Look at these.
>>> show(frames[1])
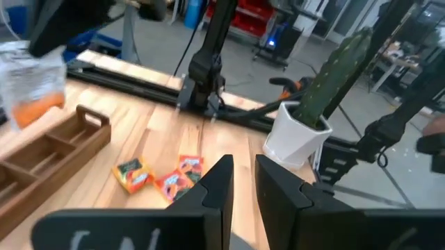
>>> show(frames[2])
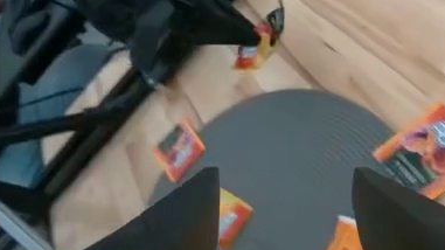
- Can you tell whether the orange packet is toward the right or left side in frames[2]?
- right
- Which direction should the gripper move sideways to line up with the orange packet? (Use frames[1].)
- left
